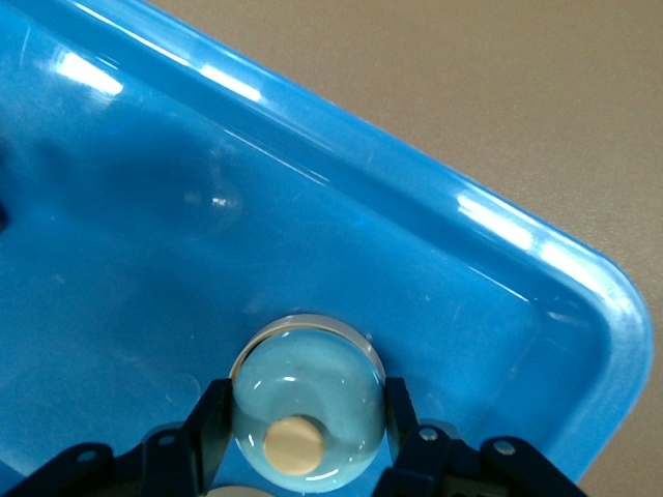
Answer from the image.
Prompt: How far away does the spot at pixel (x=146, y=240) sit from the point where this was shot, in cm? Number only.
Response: 16.9

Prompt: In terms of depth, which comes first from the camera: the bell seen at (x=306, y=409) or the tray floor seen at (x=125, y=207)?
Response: bell

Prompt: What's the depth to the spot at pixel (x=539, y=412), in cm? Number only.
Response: 13.9

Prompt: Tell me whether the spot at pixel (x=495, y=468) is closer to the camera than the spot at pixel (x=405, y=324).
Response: yes

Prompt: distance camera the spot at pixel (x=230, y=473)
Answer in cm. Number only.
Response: 17.5

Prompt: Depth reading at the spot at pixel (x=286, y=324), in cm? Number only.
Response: 15.4

